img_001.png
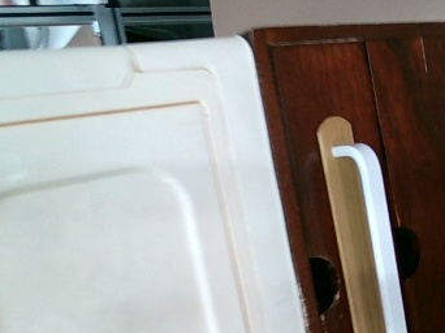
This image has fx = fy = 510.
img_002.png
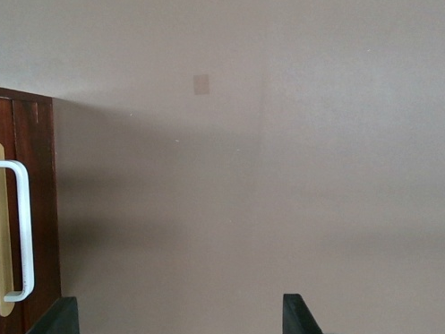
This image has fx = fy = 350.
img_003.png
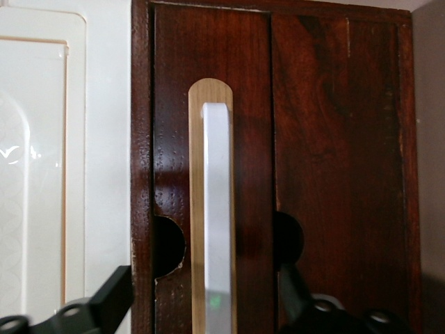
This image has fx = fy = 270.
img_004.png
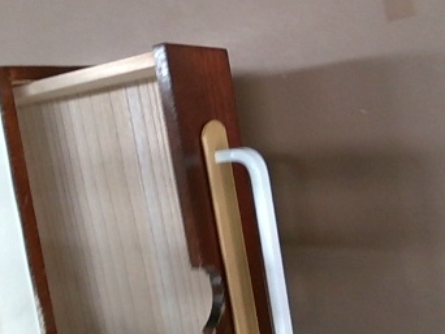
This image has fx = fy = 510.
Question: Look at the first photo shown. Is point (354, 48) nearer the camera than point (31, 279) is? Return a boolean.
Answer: False

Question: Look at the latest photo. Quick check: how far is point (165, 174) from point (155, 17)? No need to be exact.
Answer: Around 209 mm.

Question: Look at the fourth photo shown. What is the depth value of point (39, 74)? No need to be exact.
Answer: Around 386 mm.

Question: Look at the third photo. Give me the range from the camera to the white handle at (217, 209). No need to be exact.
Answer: Around 147 mm.

